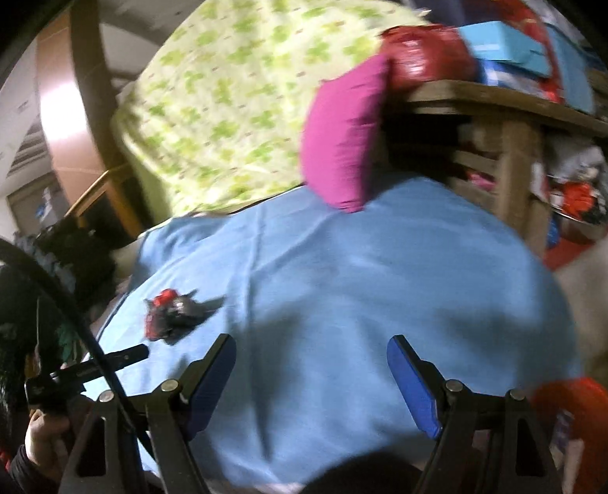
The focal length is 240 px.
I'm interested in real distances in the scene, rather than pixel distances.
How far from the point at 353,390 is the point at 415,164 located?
991 millimetres

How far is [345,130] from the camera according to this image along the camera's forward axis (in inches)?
18.22

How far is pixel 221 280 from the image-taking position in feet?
1.497

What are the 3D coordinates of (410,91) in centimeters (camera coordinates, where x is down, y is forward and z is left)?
(-33.5, 39.4, -21.9)

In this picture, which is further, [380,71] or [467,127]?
[467,127]

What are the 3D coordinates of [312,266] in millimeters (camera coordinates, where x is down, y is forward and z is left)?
(32, 396, -14)

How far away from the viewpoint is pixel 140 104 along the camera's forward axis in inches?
34.32

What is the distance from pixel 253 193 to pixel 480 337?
89.9 cm

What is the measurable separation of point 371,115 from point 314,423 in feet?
1.731

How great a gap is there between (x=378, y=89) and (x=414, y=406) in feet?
1.680

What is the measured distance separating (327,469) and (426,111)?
0.625 metres

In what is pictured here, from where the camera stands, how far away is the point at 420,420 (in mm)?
64

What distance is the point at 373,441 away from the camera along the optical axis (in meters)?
0.156

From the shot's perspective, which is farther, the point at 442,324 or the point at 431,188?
the point at 431,188

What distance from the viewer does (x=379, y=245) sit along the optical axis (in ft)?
1.274

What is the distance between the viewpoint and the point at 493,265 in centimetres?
25.6

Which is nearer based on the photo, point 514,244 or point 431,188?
point 514,244

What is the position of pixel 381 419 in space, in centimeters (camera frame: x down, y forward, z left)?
(15.6, 17.0, -7.1)

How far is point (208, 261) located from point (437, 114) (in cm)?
63.1

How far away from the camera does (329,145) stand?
1.668ft

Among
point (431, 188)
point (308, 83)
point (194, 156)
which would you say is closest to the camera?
point (431, 188)

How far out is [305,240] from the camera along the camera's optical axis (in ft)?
1.510

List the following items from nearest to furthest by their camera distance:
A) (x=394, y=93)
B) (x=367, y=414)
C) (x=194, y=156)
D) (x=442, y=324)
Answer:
(x=367, y=414), (x=442, y=324), (x=394, y=93), (x=194, y=156)
